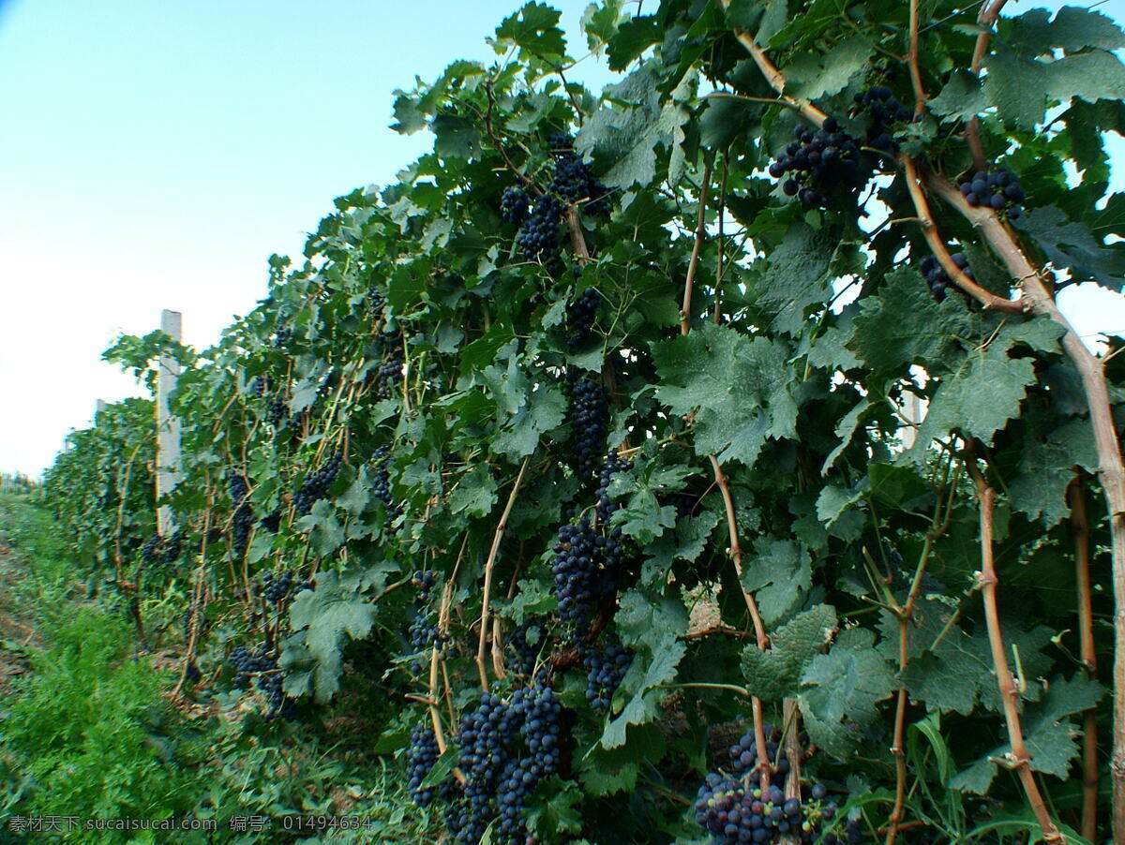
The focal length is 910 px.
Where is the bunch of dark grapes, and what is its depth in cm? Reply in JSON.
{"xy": [586, 570], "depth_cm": 117.1}
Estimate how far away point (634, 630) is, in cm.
112.0
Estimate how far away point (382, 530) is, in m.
1.66
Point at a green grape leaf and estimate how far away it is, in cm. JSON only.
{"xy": [648, 659], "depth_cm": 111.4}
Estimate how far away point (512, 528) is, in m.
1.38
